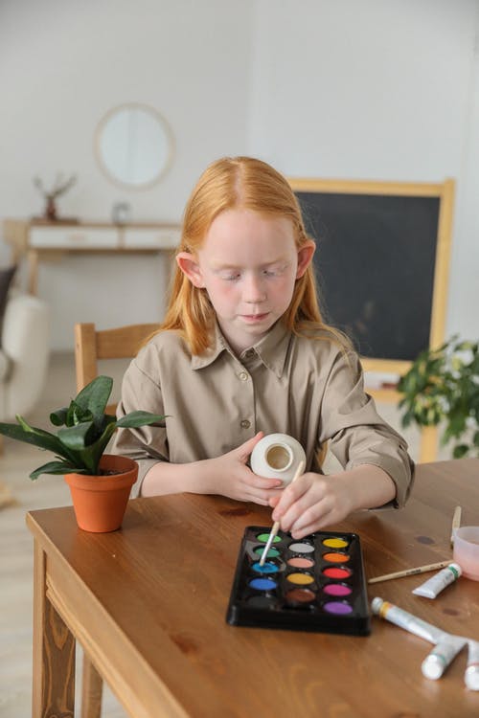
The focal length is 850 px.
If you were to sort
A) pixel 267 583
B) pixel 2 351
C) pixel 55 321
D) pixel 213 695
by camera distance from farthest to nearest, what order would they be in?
pixel 55 321 > pixel 2 351 > pixel 267 583 > pixel 213 695

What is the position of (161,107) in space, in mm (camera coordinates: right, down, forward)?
(-529, -1703, 5758)

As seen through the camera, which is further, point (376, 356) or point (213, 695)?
point (376, 356)

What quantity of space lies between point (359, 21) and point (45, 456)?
3125mm

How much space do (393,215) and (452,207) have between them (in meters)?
0.31

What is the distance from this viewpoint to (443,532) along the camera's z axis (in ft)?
3.81

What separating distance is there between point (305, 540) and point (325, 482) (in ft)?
0.24

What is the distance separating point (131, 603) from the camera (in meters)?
0.90

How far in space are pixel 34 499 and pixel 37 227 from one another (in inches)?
95.0

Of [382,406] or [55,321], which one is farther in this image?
[55,321]

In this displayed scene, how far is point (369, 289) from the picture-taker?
4414mm

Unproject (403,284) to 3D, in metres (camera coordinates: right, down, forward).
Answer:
(0.84, -0.38, 4.34)

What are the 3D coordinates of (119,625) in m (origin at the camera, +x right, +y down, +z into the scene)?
(-0.12, 0.27, 0.85)

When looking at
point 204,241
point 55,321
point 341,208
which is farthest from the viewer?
point 55,321

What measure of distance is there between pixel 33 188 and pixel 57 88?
0.65 m

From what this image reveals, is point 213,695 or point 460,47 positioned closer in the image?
point 213,695

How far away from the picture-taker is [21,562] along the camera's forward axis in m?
2.61

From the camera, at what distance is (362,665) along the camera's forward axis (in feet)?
2.61

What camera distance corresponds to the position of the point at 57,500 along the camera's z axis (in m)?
3.10

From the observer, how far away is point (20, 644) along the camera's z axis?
2.15 metres

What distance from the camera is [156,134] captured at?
5762 millimetres

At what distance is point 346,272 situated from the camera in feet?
14.5

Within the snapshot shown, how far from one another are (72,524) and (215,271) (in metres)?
0.41
